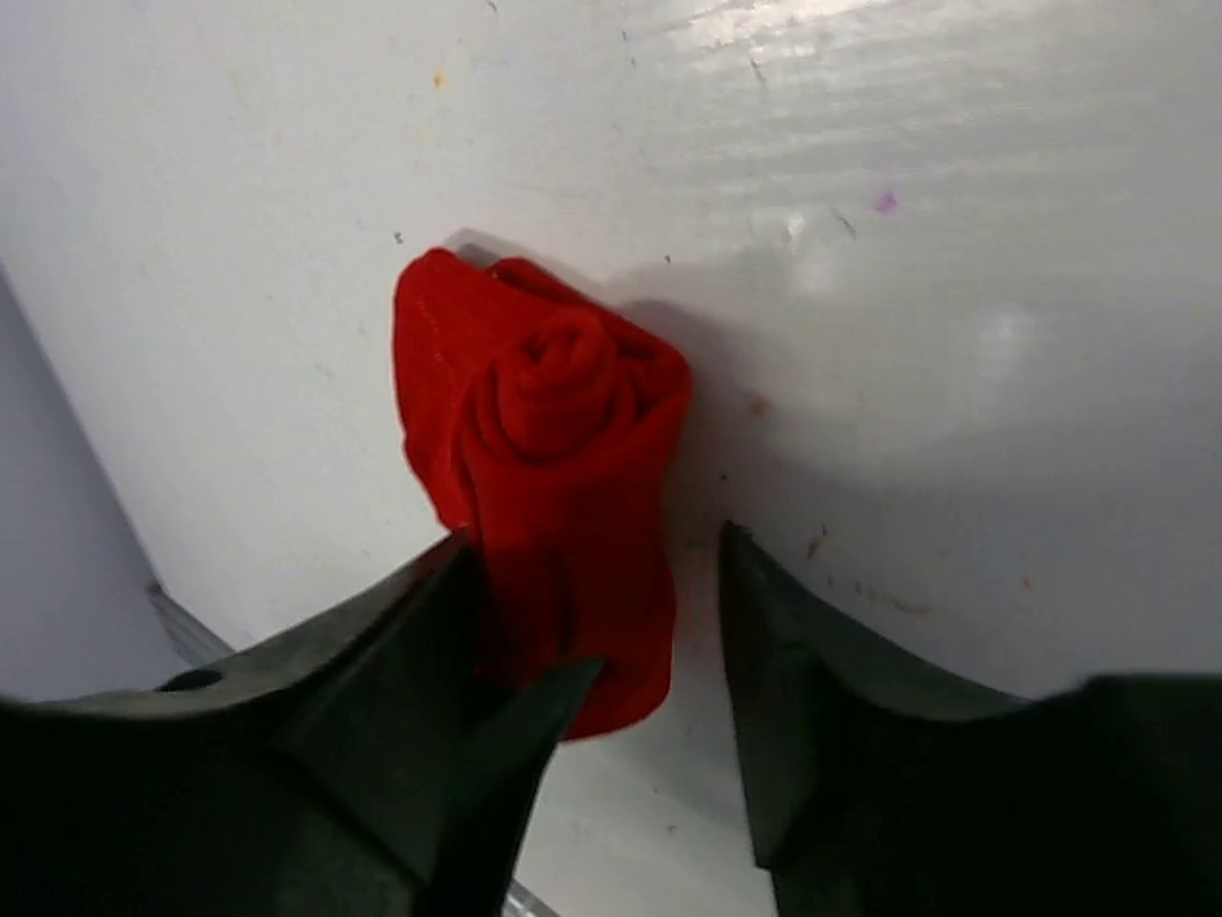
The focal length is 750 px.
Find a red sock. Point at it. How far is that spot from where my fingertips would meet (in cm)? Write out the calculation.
Where the fingertips would meet: pixel (599, 548), depth ~ 14.9 cm
Red sock: pixel (541, 405), depth ~ 11.8 cm
Forward = object depth - fingertip depth = 11.8 - 14.9 = -3.1 cm
Right of the fingertips ~ -0.8 cm
Down from the fingertips ~ -2.6 cm
Total distance = sqrt(forward**2 + right**2 + down**2) = sqrt((-3.1)**2 + (-0.8)**2 + (-2.6)**2) = 4.1 cm
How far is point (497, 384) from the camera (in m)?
0.12
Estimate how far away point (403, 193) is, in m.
0.17
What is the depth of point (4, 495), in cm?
55.9
